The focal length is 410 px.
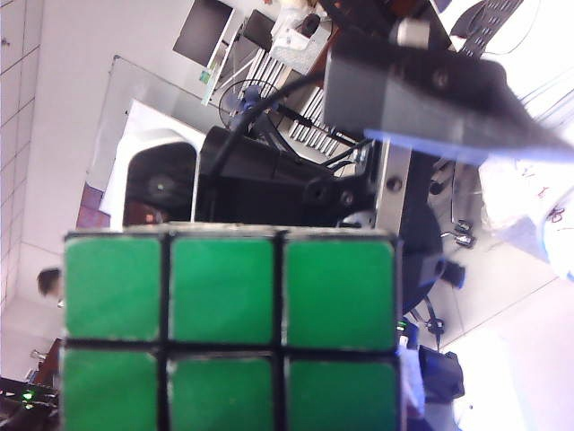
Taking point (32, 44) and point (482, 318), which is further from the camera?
point (32, 44)

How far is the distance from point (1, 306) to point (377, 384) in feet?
15.851

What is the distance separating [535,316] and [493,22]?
602 mm

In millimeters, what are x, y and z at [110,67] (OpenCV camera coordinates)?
(-1291, -1040, 2918)

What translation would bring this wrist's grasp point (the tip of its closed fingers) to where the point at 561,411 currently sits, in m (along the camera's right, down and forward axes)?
(0.491, 0.316, 0.629)

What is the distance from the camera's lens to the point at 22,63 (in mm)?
2942

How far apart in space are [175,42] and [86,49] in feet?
2.303

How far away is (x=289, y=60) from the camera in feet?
7.262

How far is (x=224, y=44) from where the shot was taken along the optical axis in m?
2.650

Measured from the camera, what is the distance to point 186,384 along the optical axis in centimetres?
7.5

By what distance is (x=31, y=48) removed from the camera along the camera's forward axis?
2944mm

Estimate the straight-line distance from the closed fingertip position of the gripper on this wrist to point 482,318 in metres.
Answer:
1.039

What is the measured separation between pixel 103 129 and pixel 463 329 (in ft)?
9.768

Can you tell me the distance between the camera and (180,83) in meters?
2.895

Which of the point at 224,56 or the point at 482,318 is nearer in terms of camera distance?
the point at 482,318

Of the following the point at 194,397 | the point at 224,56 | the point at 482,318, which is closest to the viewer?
the point at 194,397

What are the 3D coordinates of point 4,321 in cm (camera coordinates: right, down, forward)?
(-270.8, 101.7, 384.7)

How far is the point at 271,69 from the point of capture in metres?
2.341

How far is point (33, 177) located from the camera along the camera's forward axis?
3503 millimetres

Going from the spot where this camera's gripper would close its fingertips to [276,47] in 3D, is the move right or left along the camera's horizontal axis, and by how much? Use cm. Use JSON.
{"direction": "left", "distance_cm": 7.4}

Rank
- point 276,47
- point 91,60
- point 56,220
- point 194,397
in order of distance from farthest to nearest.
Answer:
1. point 56,220
2. point 91,60
3. point 276,47
4. point 194,397

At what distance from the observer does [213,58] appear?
2.688 meters

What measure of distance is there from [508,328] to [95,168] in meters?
3.253

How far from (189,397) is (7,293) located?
490.0 centimetres

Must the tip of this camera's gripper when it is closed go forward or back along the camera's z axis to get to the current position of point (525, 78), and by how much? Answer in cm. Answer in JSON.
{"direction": "forward", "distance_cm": 40.8}

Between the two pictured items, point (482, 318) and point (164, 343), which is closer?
point (164, 343)

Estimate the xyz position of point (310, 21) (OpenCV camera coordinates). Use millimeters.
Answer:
(96, -997, 2119)
